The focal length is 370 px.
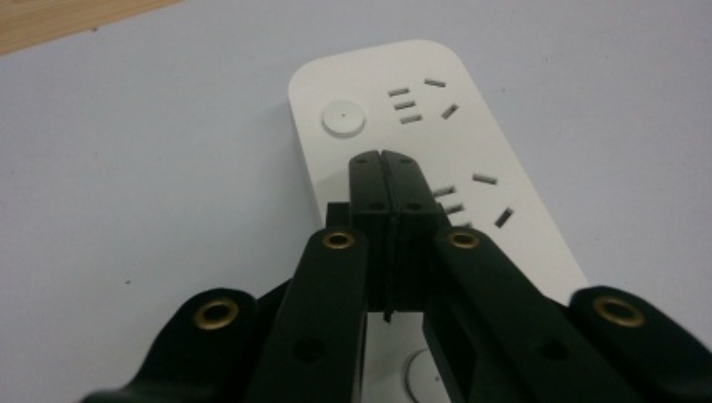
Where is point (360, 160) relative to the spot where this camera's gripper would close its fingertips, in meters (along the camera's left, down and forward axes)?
(0.004, -0.008, 0.001)

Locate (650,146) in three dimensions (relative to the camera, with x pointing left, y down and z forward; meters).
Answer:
(-0.133, -0.025, 0.163)

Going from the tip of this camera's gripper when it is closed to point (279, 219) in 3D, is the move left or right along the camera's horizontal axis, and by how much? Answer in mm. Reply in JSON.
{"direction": "left", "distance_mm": 35}

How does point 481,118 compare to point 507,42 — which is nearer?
point 481,118

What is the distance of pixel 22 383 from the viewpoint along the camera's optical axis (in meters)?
0.119

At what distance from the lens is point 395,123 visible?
4.90 inches

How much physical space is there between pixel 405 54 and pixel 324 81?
33 mm

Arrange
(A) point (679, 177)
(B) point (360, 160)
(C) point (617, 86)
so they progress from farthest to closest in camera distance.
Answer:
(C) point (617, 86), (A) point (679, 177), (B) point (360, 160)

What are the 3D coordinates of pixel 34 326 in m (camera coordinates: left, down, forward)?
(0.112, 0.044, 0.126)

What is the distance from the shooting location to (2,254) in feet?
0.450

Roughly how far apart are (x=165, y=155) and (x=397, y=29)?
0.428 feet

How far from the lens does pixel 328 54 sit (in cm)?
18.2

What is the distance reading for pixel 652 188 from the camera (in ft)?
0.503

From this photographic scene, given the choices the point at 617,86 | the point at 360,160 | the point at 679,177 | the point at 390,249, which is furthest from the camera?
the point at 617,86

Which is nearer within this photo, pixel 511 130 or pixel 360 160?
pixel 360 160

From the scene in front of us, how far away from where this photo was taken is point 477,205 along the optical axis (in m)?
0.111

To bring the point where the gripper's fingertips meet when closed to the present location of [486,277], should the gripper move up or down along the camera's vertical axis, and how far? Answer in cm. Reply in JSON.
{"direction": "down", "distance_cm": 1.8}

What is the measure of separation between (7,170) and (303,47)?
0.459 ft

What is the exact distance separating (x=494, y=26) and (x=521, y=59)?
0.086ft

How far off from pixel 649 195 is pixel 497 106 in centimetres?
7.3

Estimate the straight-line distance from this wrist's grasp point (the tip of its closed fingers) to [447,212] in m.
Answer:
0.024

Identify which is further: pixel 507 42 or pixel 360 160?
pixel 507 42

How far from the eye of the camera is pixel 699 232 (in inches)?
5.71

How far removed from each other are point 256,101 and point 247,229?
2.50 inches

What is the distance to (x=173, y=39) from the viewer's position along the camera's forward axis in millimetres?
187

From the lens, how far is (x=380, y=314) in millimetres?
86

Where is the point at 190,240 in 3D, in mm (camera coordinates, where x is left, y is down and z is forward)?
(64, 15, 140)
